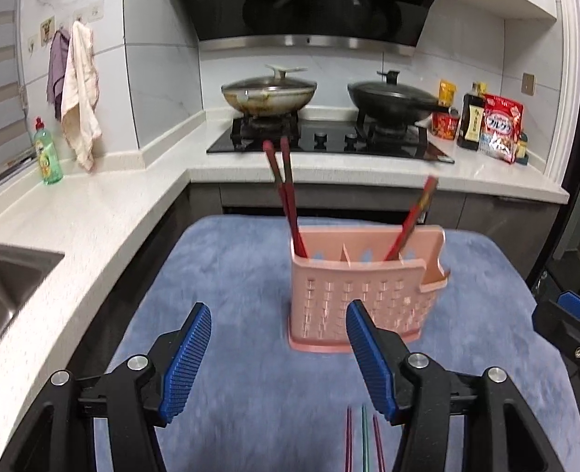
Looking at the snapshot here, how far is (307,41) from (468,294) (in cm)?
103.3

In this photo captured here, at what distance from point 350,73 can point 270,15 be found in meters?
0.419

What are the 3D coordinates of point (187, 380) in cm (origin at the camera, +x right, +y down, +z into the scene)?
(-3.5, 5.0, 8.5)

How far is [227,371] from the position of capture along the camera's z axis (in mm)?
313

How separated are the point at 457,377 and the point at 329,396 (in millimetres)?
262

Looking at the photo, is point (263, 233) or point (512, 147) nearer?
point (263, 233)

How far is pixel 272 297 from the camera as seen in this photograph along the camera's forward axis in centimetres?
42.0

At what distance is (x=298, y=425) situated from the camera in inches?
10.27

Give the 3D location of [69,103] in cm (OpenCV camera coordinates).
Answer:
(-58.0, -35.1, 52.2)

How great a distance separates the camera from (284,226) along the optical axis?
57.6 cm

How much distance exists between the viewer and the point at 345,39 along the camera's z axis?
0.910 metres

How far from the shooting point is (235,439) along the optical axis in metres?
0.243

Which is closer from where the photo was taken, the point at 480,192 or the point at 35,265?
the point at 35,265

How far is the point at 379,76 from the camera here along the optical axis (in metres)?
1.049

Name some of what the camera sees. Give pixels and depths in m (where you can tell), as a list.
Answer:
- blue mat (230,283): 0.441 m
- pink utensil holder (364,296)

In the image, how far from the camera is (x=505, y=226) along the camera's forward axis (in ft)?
2.533

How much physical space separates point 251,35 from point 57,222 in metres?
0.946
